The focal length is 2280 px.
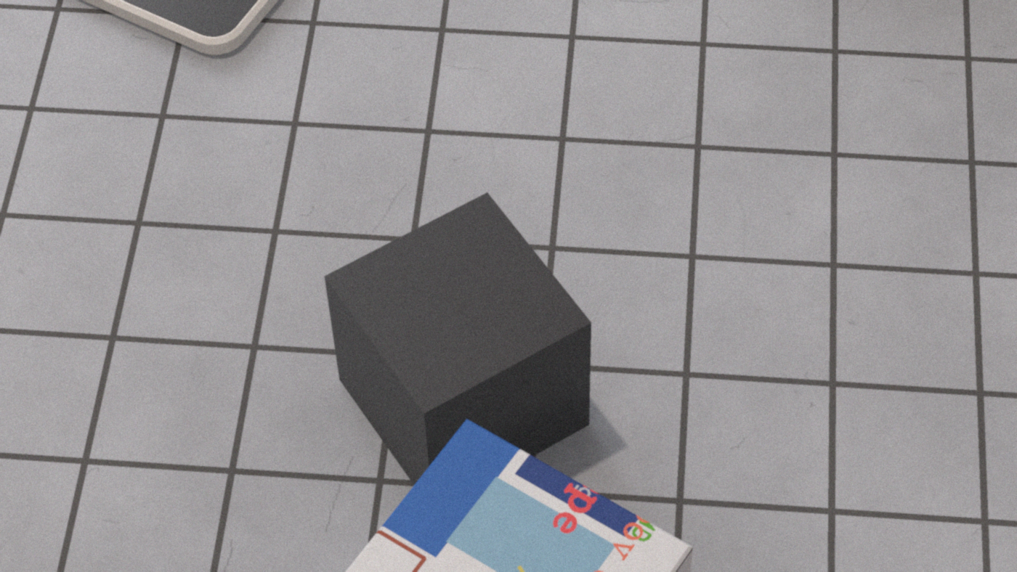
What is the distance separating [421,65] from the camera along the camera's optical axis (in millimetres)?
743

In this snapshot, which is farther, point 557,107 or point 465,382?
point 557,107

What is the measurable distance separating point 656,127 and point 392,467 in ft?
0.486

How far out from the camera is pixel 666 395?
668mm

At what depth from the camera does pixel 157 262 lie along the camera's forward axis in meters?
0.699

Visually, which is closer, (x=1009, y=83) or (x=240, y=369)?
(x=240, y=369)

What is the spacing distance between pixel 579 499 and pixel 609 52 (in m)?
0.218

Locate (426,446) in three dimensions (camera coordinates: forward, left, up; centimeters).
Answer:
(61.8, 2.2, -4.3)

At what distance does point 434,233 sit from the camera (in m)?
0.638

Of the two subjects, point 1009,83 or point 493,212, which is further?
point 1009,83

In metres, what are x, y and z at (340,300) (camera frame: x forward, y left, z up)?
(0.627, 0.046, -0.004)

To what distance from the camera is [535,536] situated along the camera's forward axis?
0.565m

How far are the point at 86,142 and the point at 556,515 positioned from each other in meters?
0.239

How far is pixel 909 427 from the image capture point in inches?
26.01

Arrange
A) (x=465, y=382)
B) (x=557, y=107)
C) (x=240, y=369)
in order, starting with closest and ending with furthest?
(x=465, y=382), (x=240, y=369), (x=557, y=107)

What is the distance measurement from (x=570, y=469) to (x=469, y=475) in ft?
0.278

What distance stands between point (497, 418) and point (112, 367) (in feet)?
0.411

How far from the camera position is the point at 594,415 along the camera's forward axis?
0.665m

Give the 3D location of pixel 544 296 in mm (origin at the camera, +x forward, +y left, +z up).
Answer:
(625, -10, -3)

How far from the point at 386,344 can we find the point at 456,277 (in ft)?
0.095

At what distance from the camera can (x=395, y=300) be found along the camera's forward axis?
62.5 centimetres

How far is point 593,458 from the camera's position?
0.657 metres

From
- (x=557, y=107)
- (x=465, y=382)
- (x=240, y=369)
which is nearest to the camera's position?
(x=465, y=382)
